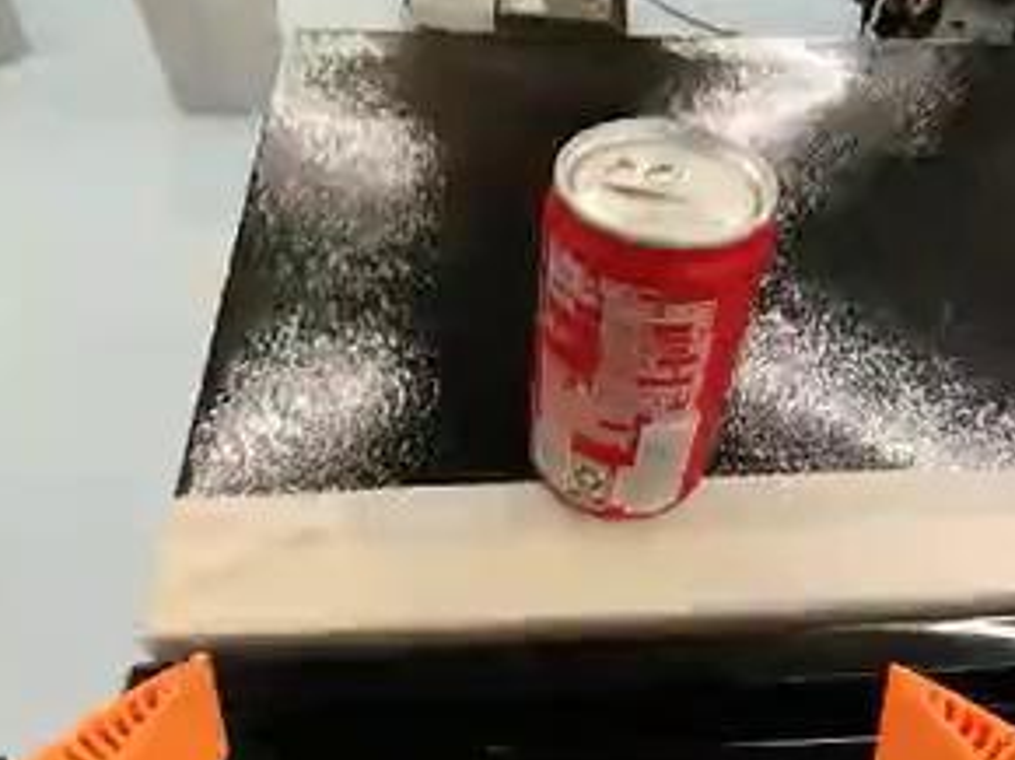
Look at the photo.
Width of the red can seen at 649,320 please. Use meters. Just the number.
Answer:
0.056
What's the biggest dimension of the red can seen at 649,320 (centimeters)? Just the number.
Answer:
11.3
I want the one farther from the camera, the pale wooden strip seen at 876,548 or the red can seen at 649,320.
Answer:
pale wooden strip
